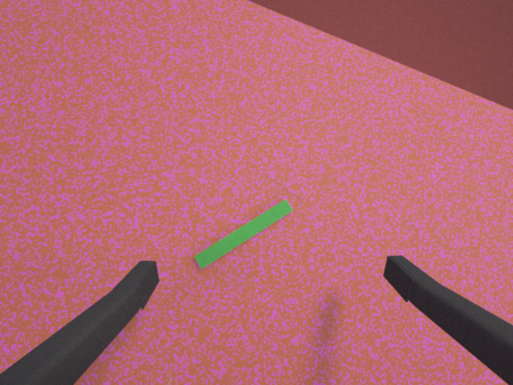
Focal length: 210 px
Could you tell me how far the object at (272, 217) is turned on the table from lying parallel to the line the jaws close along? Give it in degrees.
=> 31
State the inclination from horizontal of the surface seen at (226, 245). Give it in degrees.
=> 0
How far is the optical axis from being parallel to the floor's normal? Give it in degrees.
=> 11
